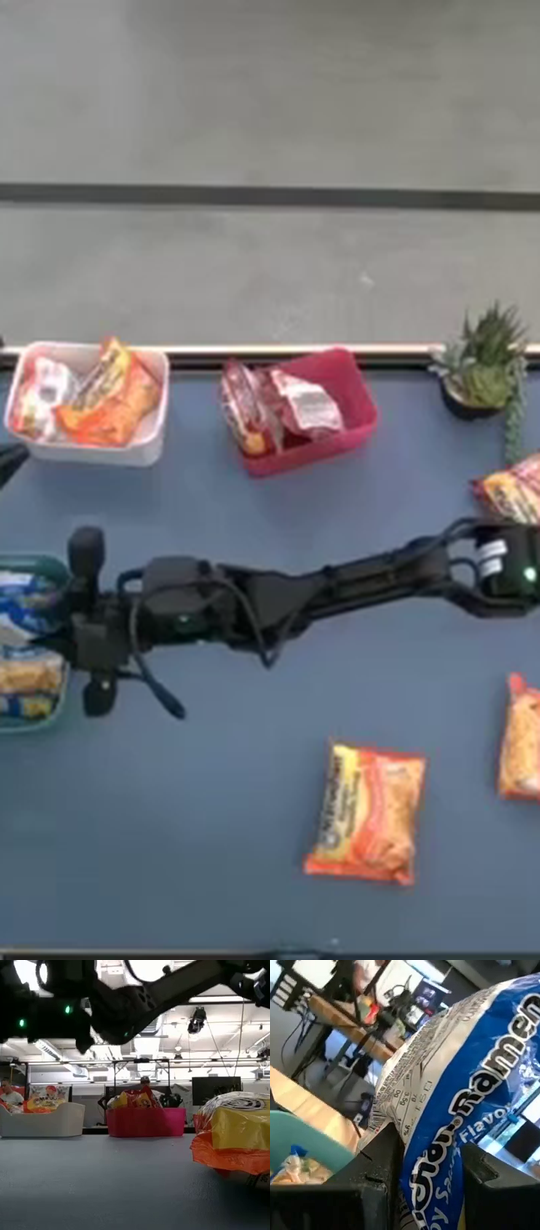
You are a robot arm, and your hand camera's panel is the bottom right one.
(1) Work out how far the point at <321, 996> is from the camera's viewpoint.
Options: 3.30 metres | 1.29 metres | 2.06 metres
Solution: 1.29 metres
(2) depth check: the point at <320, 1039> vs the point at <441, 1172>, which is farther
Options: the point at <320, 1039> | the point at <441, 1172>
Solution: the point at <320, 1039>
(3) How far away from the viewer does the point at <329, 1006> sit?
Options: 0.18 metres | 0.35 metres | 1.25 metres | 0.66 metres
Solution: 1.25 metres
